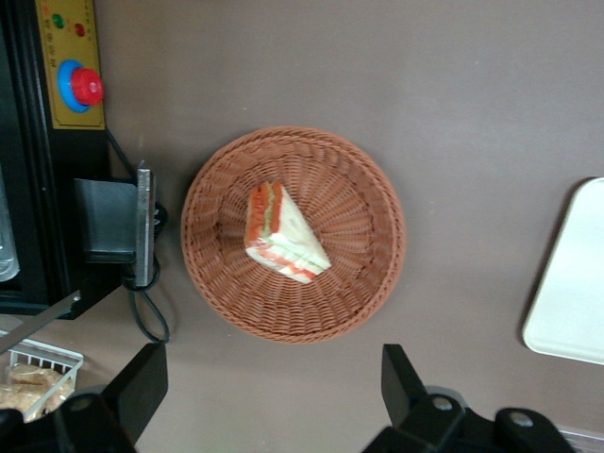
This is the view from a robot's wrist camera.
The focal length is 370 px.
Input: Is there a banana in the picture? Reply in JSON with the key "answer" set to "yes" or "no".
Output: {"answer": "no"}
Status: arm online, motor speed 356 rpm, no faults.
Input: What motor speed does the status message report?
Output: 356 rpm
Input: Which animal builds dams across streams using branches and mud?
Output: The beaver
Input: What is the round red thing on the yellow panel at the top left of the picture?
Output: A push button
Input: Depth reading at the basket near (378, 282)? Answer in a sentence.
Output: The estimated depth of the basket near (378, 282) from the camera is 49.0 cm.
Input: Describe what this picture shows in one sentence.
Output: A sandwich wedge sits in a round wicker basket on a grey surface, with a black machine on the left and a white board-like object on the right.
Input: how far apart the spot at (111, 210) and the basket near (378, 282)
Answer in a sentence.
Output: The straight-line distance between the spot at (111, 210) and the basket near (378, 282) is 35.6 cm.
